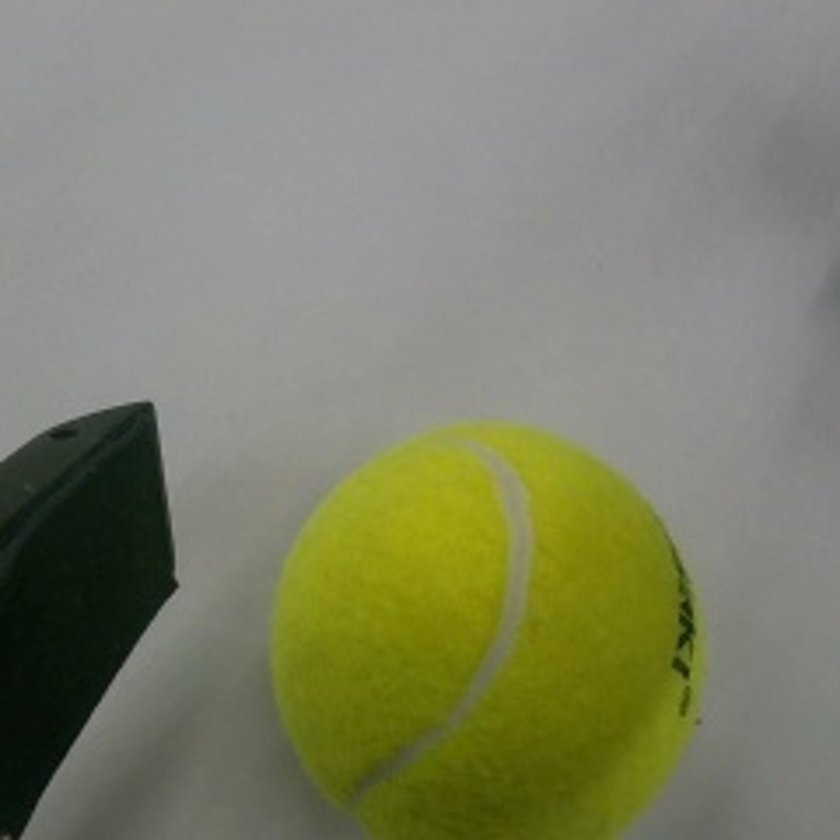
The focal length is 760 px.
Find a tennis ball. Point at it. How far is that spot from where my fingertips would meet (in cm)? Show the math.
Where the fingertips would meet: pixel (523, 433), depth: about 11.2 cm
Tennis ball: pixel (488, 628), depth: about 9.1 cm
Forward = object depth - fingertip depth = 9.1 - 11.2 = -2.1 cm
Right of the fingertips: about -0.6 cm
Down from the fingertips: about 2.3 cm
Total distance = sqrt(forward^2 + right^2 + down^2) = sqrt((-2.1)^2 + (-0.6)^2 + 2.3^2) = 3.2 cm
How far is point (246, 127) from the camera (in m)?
0.187
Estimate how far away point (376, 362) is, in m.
0.173
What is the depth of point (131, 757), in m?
0.131
